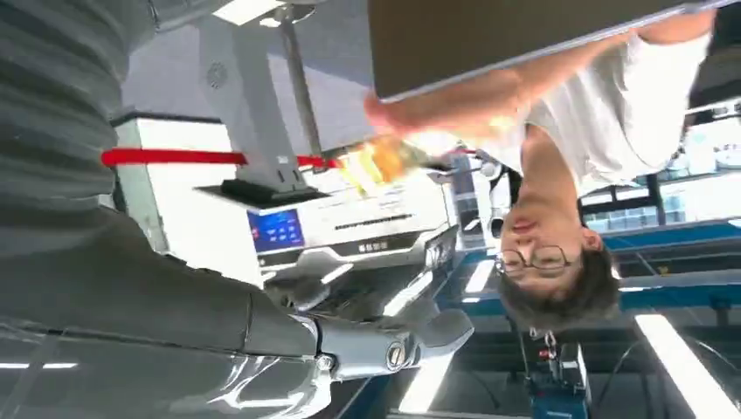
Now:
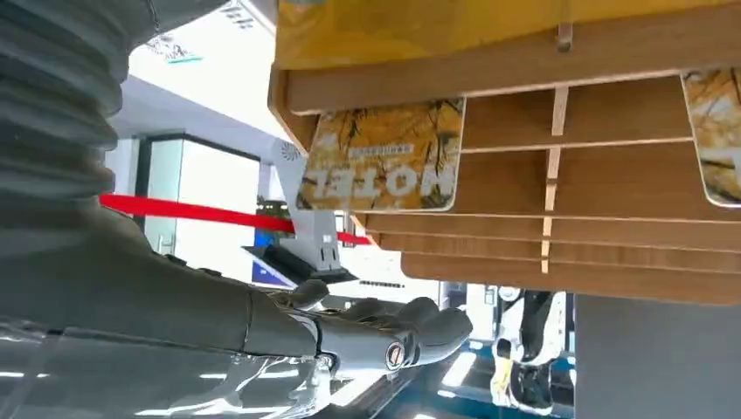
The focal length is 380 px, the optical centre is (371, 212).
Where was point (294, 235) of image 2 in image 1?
[247, 165]
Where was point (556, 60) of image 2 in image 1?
out of view
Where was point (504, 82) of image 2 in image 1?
out of view
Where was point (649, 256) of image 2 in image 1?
out of view
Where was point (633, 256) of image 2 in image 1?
out of view
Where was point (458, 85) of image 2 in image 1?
out of view
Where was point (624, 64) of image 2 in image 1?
out of view
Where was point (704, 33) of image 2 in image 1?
out of view
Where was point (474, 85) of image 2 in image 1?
out of view
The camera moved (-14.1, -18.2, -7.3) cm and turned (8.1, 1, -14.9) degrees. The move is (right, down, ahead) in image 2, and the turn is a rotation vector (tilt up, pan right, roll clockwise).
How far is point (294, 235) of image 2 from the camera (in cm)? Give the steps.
Match in image 1: (247, 165)
Lens distortion: small
Corrected for the turn = (247, 165) rotated by (-8.1, -1, 14.9) degrees = (251, 187)
Parallax in y = 187 − 235 = -48 px
Pixels from centre = 187 − 212 = -25 px
Depth = (focal length × move down − pixels from centre × move ahead) / parallax = (380 × (-18.2) − (-25) × (-7.3)) / (-48) = (-6916 − 182.5) / (-48) = -7098.5 / (-48) = 147.9 cm
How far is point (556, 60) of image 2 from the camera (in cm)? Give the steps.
Match in image 1: out of view, so can't triangulate
Depth ≈ 10.5 cm
